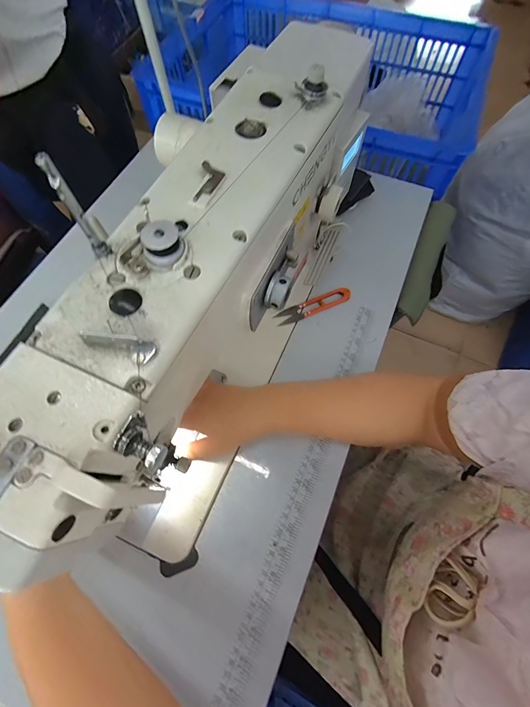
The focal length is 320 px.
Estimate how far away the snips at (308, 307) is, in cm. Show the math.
Endpoints: (274, 318), (348, 288)
Actual size ≈ 11.8 cm
Size in the image = sqrt((348 - 274)^2 + (318 - 288)^2) = 80 px
Distance from the camera = focal length * actual size / size in the image = 320 * 11.8 / 80 = 47.2 cm
